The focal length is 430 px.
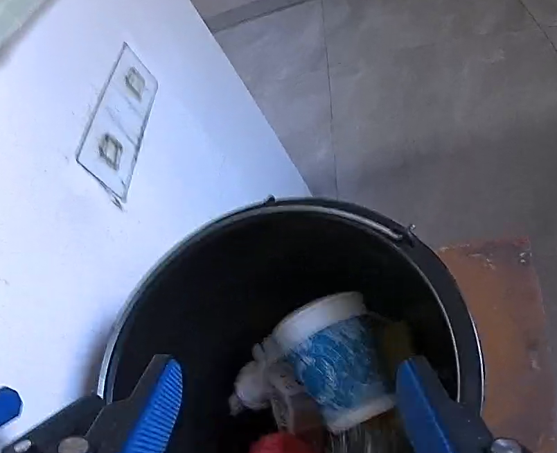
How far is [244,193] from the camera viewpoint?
0.715m

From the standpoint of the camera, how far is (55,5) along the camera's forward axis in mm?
354

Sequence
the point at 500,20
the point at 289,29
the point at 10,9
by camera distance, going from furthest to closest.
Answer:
the point at 289,29 → the point at 500,20 → the point at 10,9

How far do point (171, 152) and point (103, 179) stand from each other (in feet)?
0.463

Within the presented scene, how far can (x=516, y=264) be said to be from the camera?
0.415 meters

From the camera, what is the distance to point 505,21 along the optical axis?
1.159 metres

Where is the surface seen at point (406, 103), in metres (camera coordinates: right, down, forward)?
(0.361, -0.355, 1.142)

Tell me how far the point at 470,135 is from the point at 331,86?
0.486 m

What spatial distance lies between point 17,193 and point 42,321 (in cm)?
10.6

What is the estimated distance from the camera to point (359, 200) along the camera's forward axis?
1.036 m

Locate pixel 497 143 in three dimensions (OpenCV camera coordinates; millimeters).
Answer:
(545, -213, 954)

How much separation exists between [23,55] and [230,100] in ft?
1.495

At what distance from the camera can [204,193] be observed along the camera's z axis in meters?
0.593

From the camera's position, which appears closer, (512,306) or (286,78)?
(512,306)

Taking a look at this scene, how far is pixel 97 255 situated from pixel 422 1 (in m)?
1.492

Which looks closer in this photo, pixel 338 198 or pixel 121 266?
pixel 121 266

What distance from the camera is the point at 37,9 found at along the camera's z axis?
328 millimetres

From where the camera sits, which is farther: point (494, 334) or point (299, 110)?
point (299, 110)

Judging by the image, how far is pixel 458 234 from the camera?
885 mm

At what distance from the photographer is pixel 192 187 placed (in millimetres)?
566

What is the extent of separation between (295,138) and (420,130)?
1.195 feet

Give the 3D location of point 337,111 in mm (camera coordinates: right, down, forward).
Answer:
(173, -343, 1228)

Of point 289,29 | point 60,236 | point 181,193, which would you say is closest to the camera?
point 60,236
